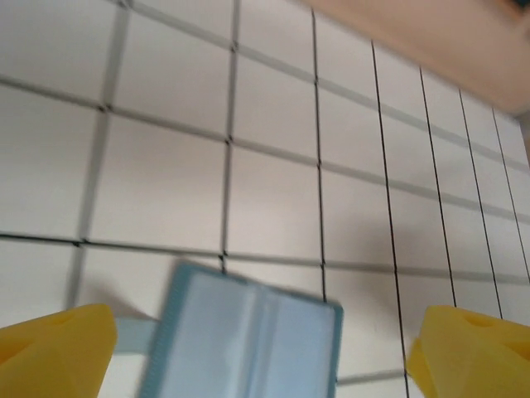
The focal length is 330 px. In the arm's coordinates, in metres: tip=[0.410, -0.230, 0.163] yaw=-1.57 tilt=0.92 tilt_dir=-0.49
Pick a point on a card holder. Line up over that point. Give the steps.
Card holder: pixel (248, 340)
Spot straight below the gripper: (146, 312)
Offset right in the picture: about 0.074 m
Offset up in the picture: about -0.020 m
Picture right, in the arm's axes = (cos(yaw), sin(yaw)) = (cos(-1.57), sin(-1.57)) = (0.001, -1.000)
Picture up, in the arm's axes = (-sin(yaw), cos(yaw)) = (1.000, 0.001)
Move = offset right * picture right + offset up * picture up = 0.074 * (0.001, -1.000) + (-0.020) * (1.000, 0.001) = (-0.020, -0.074) m
New position = tip + move = (0.410, -0.230) + (-0.020, -0.074) = (0.390, -0.304) m
Distance to move = sqrt((-0.020)^2 + (-0.074)^2) = 0.077 m
Already lined up (within 0.02 m)? 0.077 >= 0.02, so no
